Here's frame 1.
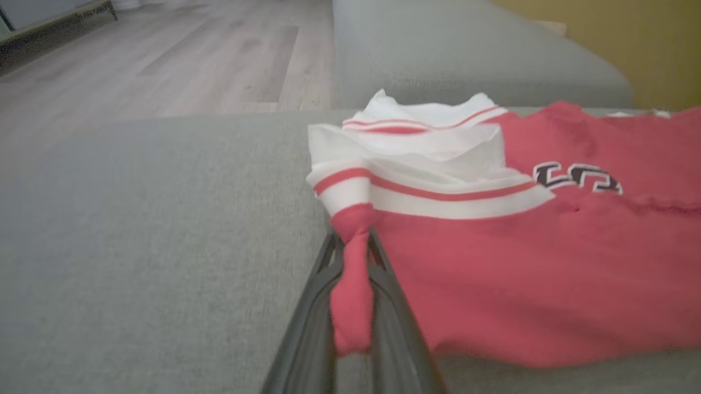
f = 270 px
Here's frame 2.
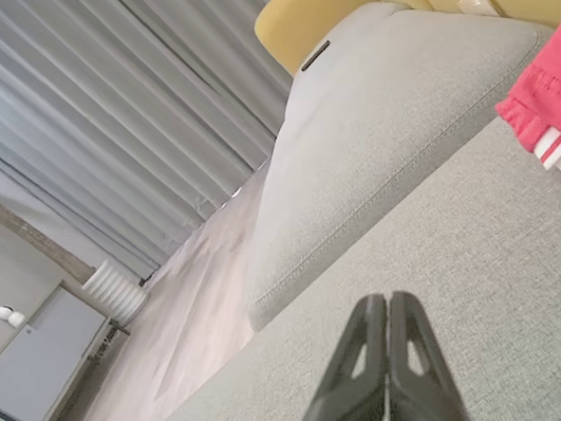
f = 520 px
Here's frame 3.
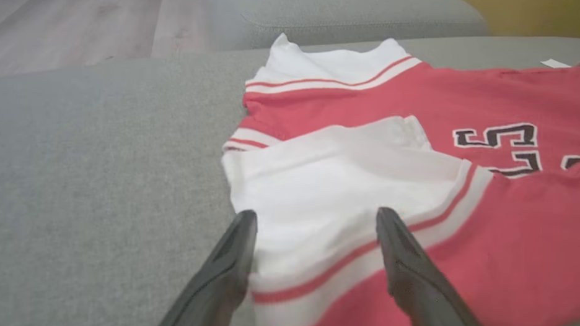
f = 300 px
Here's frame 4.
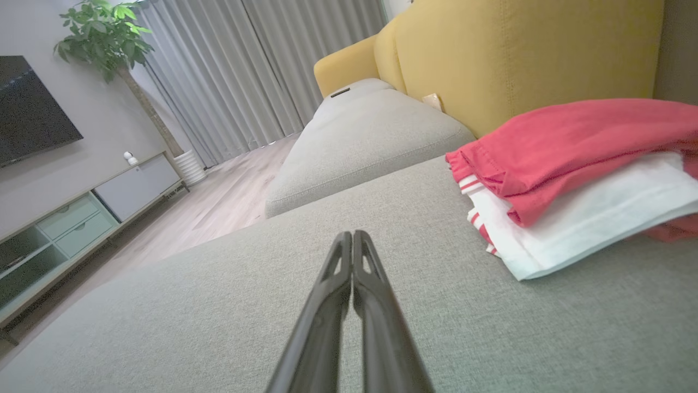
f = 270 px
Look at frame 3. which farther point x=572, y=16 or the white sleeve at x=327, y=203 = point x=572, y=16
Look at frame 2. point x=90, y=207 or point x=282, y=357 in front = point x=282, y=357
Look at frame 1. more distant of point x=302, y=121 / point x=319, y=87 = point x=319, y=87
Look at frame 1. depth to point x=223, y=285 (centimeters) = 13.6
